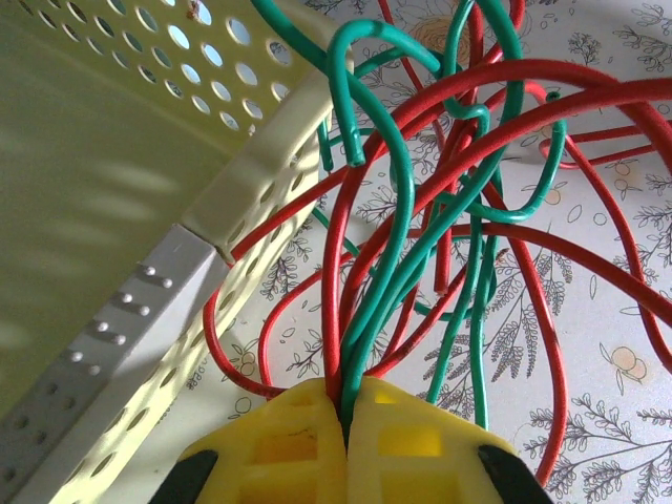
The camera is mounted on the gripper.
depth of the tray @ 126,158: 18.2cm
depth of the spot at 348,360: 7.9cm
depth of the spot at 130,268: 16.3cm
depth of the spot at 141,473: 13.9cm
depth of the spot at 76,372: 7.3cm
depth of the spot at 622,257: 17.4cm
